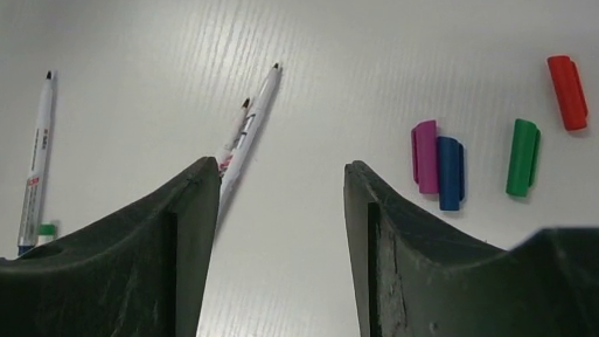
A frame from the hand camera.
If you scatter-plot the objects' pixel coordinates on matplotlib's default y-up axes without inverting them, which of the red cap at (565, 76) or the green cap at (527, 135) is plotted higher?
the green cap

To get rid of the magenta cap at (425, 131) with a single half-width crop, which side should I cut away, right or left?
right

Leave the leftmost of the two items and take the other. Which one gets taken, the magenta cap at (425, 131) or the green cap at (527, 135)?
the green cap

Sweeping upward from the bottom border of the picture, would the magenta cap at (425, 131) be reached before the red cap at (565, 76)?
yes

